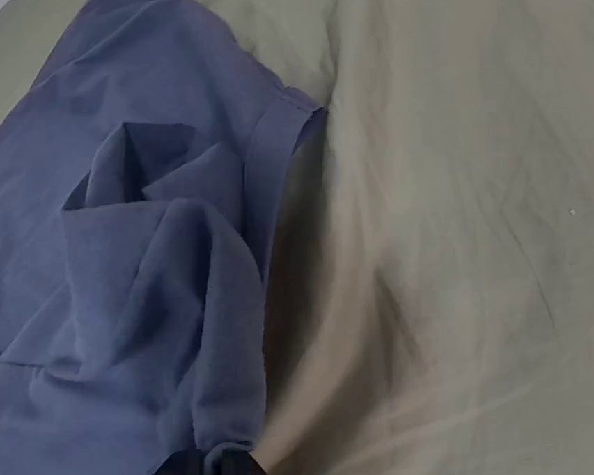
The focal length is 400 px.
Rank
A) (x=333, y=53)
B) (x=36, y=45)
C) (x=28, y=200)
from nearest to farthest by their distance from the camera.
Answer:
1. (x=333, y=53)
2. (x=28, y=200)
3. (x=36, y=45)

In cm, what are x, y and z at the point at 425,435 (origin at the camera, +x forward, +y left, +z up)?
(12.7, -4.9, -6.8)

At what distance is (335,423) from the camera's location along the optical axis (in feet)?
0.451

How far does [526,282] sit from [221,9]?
0.256m

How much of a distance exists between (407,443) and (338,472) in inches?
1.09

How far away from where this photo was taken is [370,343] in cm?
14.5

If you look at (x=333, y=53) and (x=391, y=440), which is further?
(x=333, y=53)

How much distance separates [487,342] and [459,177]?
0.217 ft

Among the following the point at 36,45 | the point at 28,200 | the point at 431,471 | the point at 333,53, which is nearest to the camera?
the point at 431,471

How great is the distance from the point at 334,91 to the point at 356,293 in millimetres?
102

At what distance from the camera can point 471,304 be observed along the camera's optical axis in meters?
0.140

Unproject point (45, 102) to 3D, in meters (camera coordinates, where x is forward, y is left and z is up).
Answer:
(0.266, 0.195, 0.118)

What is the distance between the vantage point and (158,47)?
0.230 meters

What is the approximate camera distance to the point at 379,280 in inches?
6.04

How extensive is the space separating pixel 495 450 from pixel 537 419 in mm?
19

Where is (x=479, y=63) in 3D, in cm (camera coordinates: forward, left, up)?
(17.6, -9.3, 8.6)

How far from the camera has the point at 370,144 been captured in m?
0.176

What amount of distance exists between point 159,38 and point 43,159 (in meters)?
0.122

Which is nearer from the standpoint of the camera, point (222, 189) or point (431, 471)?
point (431, 471)

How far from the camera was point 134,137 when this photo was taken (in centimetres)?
18.5

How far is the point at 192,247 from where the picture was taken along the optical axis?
0.453ft

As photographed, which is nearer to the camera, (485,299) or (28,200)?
(485,299)

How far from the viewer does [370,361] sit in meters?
0.143
